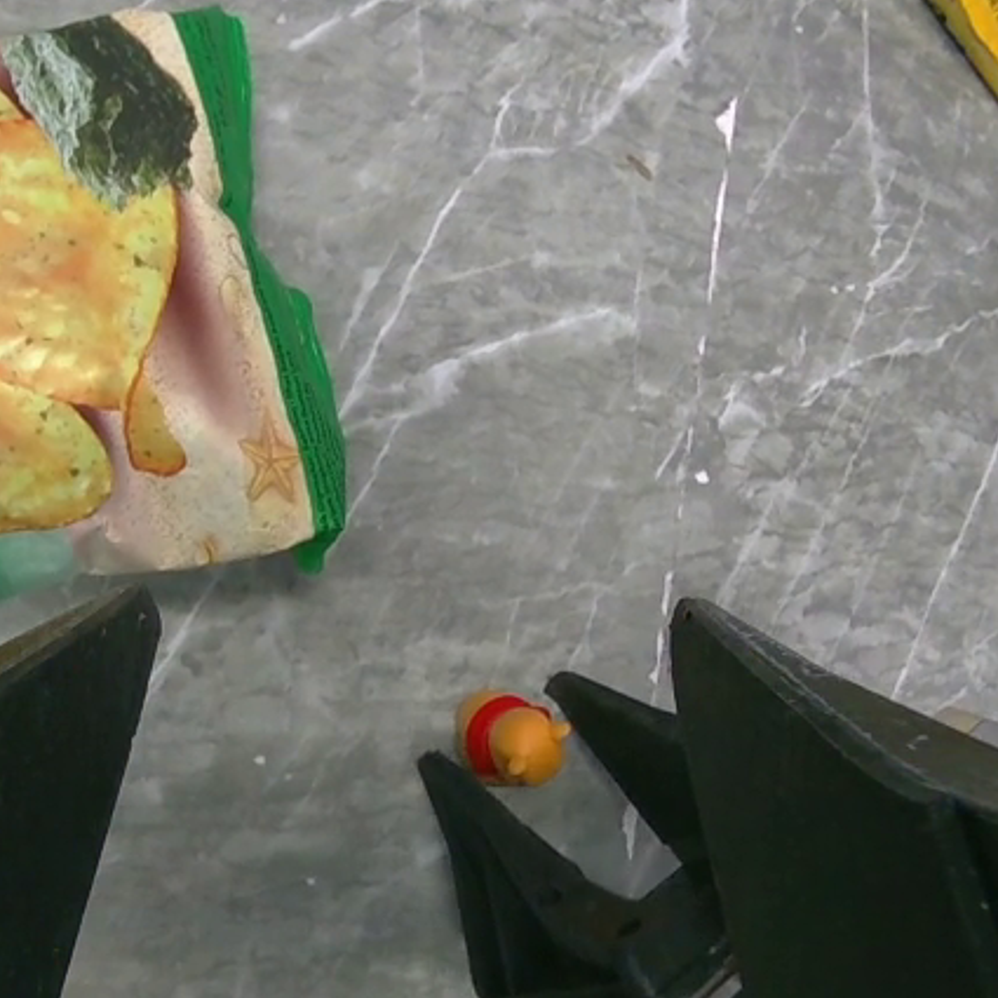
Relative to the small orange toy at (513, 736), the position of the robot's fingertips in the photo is higher.
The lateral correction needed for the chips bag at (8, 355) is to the left.
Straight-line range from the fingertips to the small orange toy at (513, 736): 16.3cm.
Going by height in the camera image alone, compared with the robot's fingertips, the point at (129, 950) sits lower.
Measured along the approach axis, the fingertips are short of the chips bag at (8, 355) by 7.0cm.
